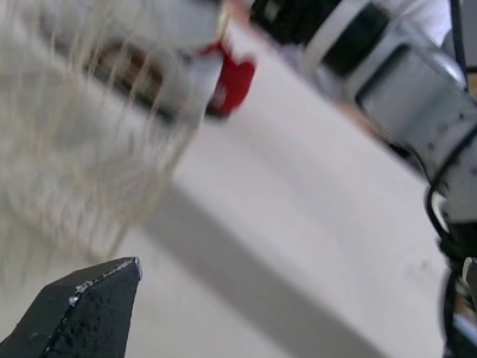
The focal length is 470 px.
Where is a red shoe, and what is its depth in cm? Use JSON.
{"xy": [233, 85], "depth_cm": 40.5}
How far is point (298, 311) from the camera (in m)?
0.304
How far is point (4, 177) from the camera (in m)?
0.230
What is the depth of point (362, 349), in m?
0.316
